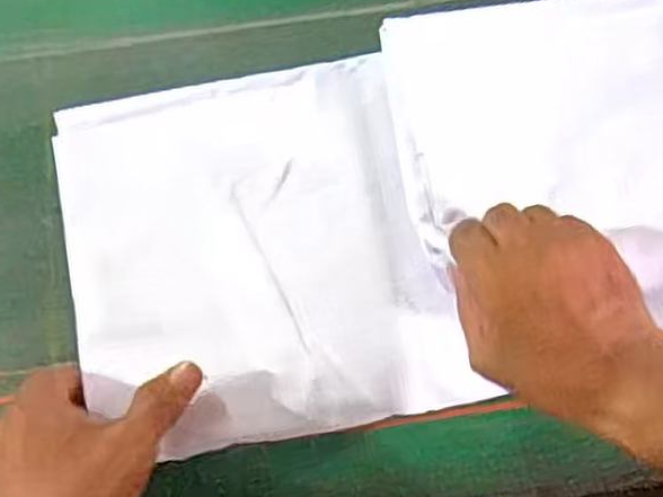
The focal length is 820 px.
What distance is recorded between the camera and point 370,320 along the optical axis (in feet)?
1.628

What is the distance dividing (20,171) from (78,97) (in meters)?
0.062

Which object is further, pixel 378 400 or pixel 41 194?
pixel 41 194

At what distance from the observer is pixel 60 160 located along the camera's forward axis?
531 mm

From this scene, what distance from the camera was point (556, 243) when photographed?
0.406m

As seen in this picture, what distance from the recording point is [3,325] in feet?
1.752

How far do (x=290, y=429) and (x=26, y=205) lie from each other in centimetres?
23.0

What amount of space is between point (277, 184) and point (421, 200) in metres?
0.092

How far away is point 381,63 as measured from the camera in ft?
1.734

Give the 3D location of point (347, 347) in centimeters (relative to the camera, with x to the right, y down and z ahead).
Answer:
(1.0, 6.0, 49.3)

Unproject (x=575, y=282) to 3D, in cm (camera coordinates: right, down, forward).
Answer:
(12.0, 1.6, 39.6)

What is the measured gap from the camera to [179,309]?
499 millimetres

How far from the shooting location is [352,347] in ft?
1.617

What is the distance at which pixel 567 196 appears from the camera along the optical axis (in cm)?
48.4

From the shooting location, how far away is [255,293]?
0.503 metres

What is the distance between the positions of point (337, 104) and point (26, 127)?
0.208m

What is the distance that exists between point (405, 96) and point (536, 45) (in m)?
0.088

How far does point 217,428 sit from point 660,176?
301 millimetres

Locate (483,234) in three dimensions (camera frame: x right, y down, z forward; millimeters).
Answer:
(80, -7, 429)

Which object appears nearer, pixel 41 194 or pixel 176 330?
pixel 176 330
